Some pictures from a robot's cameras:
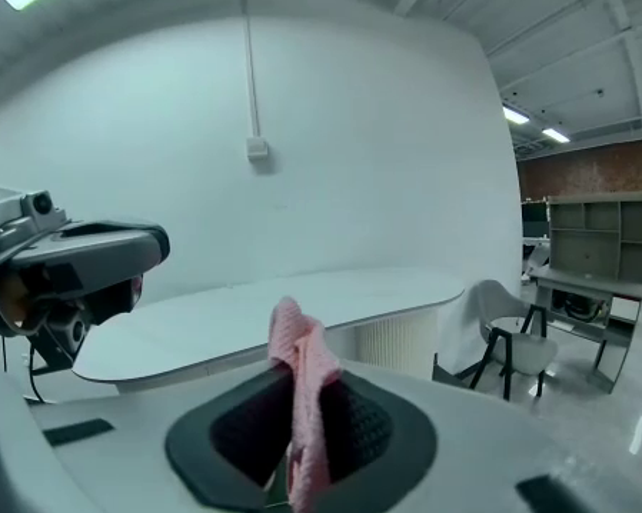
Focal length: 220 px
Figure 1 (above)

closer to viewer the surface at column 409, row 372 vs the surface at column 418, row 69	the surface at column 409, row 372
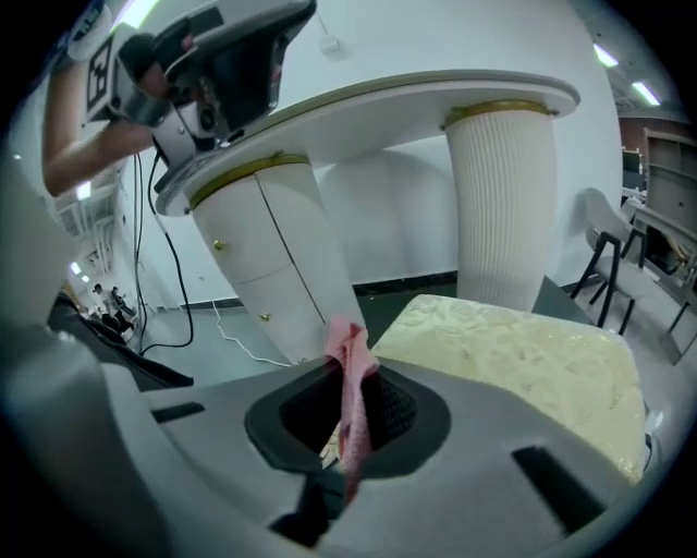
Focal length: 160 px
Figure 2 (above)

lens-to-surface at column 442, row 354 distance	155 mm
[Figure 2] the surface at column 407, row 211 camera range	748 mm
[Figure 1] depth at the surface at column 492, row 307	1222 mm
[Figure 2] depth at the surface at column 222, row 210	301 mm
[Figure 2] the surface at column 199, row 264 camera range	1205 mm
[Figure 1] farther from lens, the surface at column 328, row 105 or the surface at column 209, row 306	the surface at column 328, row 105
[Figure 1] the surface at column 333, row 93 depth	948 mm
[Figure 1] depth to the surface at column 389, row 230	1102 mm
